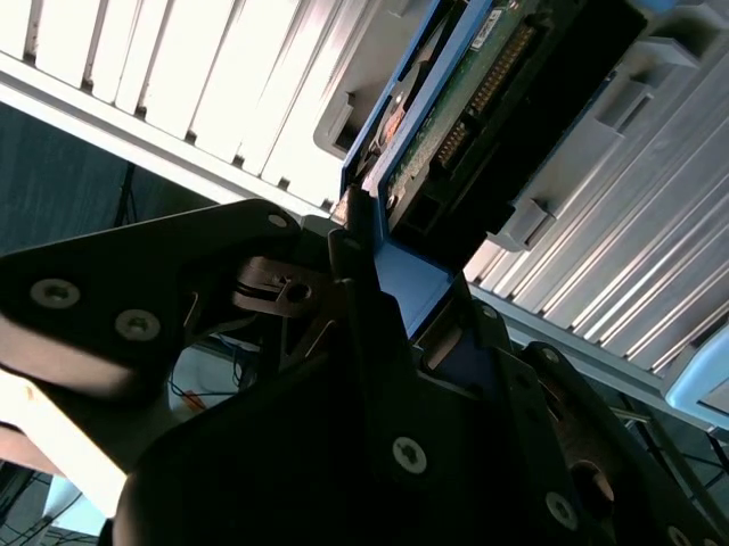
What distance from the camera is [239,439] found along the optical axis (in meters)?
0.06

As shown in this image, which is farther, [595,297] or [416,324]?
[595,297]

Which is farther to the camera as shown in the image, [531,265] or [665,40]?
[531,265]

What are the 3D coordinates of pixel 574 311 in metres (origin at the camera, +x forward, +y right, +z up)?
(0.444, 0.209, -0.040)

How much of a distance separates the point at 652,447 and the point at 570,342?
138.0 cm

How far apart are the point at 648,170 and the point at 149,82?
0.40m

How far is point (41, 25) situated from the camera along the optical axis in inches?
12.21

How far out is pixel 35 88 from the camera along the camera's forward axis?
1.092 feet

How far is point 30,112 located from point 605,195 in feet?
1.53

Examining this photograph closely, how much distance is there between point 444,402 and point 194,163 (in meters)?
0.34

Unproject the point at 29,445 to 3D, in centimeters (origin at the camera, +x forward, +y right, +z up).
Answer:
(7.8, -5.9, -3.1)

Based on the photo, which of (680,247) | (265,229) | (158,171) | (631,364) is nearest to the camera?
(265,229)

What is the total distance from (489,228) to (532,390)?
46 millimetres

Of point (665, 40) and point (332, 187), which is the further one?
point (332, 187)

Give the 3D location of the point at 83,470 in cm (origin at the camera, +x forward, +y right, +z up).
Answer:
(6.6, -4.1, -2.9)

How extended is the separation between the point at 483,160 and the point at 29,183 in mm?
1457

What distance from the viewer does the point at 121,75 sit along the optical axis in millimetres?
328

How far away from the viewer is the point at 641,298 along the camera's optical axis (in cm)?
44.1

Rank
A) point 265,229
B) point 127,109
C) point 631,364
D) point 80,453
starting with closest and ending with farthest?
point 80,453 → point 265,229 → point 127,109 → point 631,364

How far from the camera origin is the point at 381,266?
0.13m

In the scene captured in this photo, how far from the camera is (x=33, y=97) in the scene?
33.3 centimetres

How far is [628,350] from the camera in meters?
0.47

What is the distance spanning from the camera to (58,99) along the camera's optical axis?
1.108 feet
